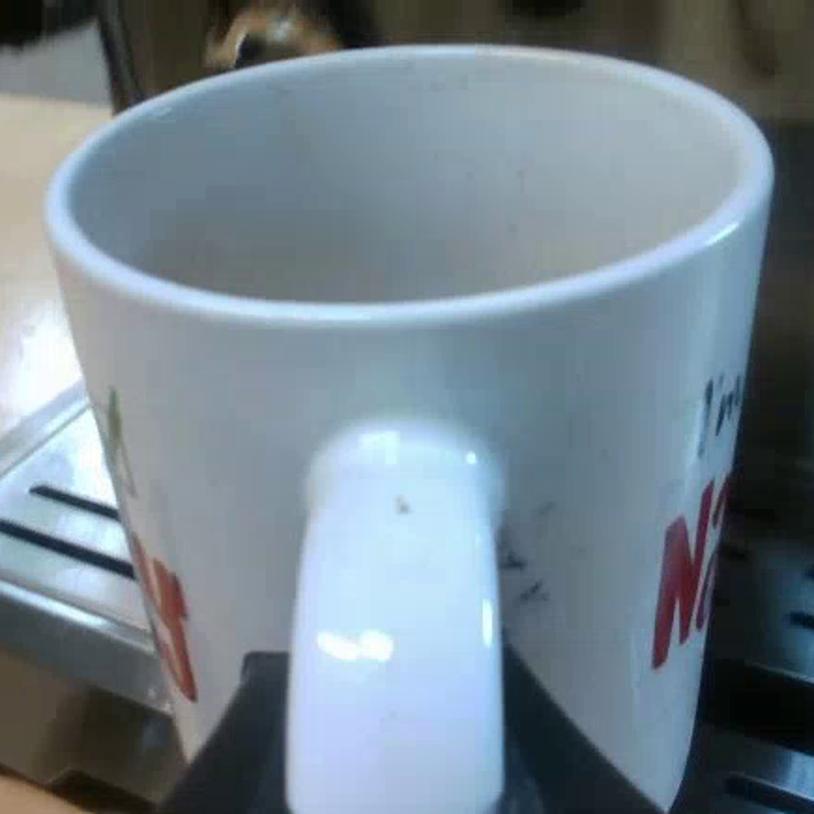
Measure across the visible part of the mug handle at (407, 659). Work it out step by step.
True span ≈ 1.7 cm
Edges: (290, 659), (500, 659)
Span in pixels = 500 - 290 = 210 px
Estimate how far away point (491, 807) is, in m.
0.083
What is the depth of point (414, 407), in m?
0.113
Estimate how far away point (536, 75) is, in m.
0.156
